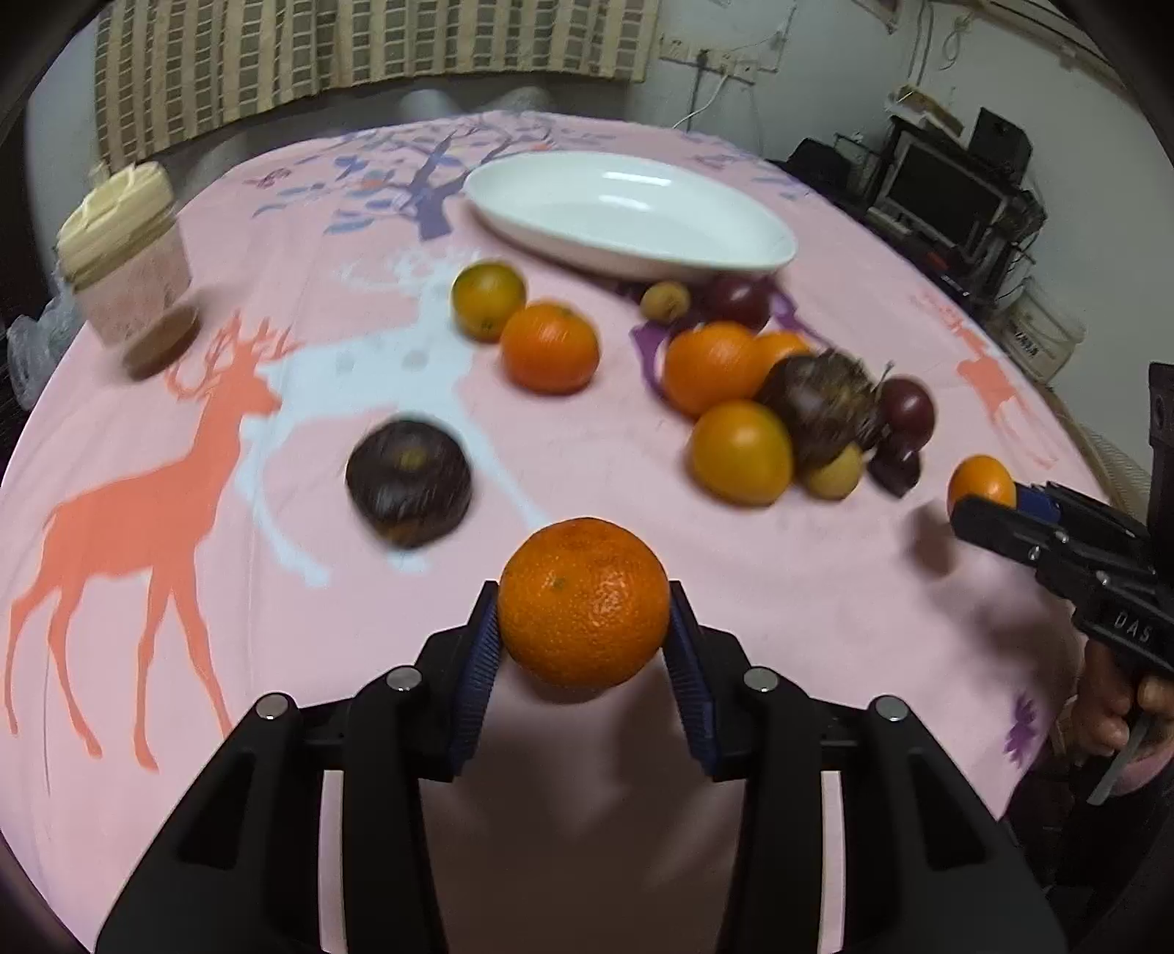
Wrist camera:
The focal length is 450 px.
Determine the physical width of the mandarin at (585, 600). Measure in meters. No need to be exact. 0.04 meters.
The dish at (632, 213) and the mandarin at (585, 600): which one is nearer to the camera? The mandarin.
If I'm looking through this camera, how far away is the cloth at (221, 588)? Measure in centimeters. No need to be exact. 12 centimeters.
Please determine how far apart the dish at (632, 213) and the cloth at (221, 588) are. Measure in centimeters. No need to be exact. 38 centimeters.
